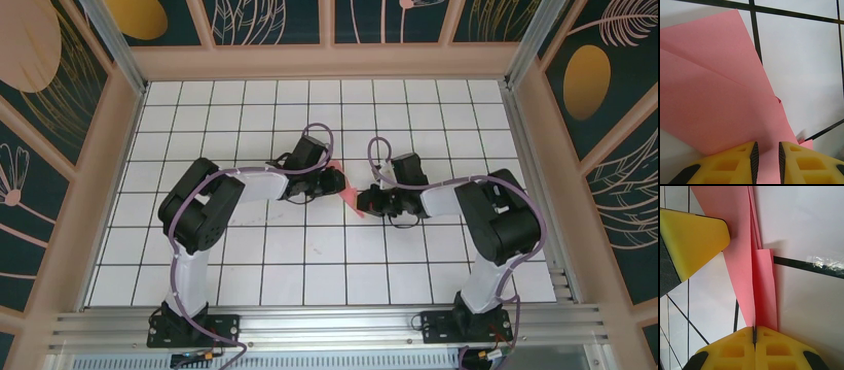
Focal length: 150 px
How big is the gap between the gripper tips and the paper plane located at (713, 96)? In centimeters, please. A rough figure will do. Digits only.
5

